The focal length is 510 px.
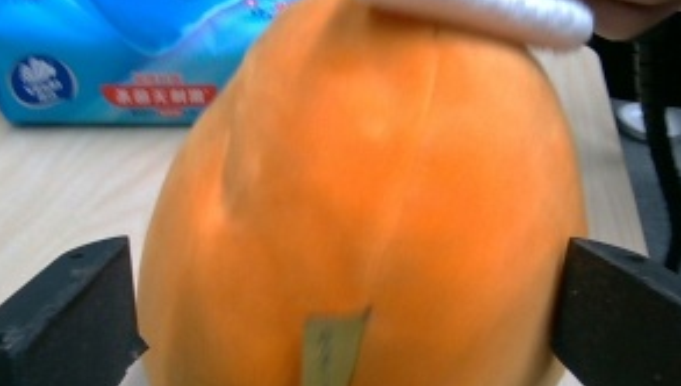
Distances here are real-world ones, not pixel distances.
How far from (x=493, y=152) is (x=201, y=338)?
5.4 cm

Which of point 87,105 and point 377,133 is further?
point 87,105

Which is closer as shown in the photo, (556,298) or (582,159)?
(556,298)

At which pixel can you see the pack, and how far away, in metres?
(145, 29), 0.254 metres

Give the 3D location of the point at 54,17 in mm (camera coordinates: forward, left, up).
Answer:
(249, 144, 89)

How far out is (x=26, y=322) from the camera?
0.059 m

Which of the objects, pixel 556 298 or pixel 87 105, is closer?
pixel 556 298

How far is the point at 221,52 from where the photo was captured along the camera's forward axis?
10.26 inches

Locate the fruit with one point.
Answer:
(366, 252)

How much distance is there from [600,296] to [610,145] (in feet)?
0.837

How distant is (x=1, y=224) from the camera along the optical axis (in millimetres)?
224

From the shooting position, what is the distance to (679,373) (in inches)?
2.62

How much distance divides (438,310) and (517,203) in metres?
0.022

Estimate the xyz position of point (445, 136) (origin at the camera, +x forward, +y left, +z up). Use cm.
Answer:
(7.9, -1.6, 0.9)

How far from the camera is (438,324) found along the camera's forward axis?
0.245ft

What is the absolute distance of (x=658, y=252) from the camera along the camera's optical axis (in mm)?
1152

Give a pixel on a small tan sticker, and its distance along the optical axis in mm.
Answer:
(333, 361), 74 mm

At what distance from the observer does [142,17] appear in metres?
0.254

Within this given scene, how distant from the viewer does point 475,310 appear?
0.076 metres

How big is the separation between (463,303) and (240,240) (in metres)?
0.035
